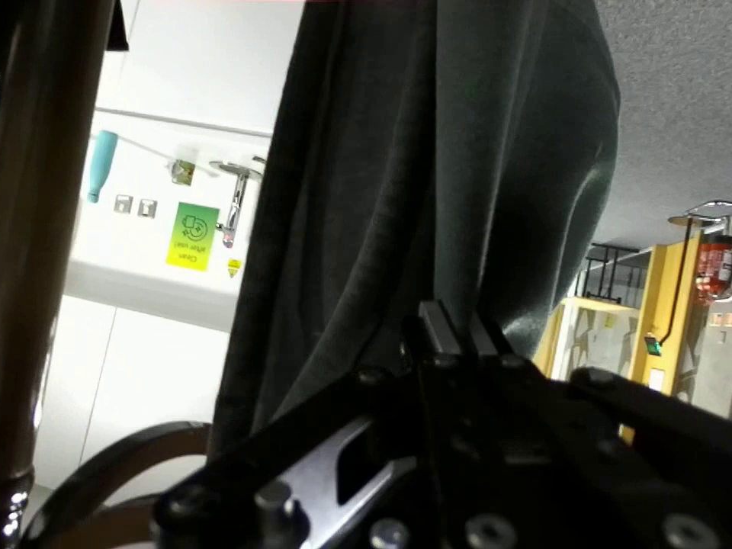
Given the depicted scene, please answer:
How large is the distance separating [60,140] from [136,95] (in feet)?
6.01

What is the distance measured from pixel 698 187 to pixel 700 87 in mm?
1577

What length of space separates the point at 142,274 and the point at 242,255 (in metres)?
0.49

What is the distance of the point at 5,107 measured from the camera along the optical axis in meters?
0.22

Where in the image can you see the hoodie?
(364, 191)

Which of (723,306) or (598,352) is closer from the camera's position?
(723,306)

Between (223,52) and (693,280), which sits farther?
(693,280)

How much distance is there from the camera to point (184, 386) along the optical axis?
2.00 m

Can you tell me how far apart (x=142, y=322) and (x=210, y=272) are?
348mm

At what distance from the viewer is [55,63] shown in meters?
0.23

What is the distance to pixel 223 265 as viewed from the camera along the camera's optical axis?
2235 mm

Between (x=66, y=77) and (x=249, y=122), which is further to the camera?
(x=249, y=122)

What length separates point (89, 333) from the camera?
209.8 cm

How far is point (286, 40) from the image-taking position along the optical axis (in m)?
1.73

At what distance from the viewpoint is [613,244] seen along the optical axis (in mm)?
6226

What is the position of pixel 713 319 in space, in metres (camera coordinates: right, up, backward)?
(2.829, -0.370, -4.367)

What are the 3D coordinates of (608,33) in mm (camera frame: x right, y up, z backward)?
(1034, 1027, -2265)

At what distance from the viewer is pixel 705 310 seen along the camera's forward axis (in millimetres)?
4546
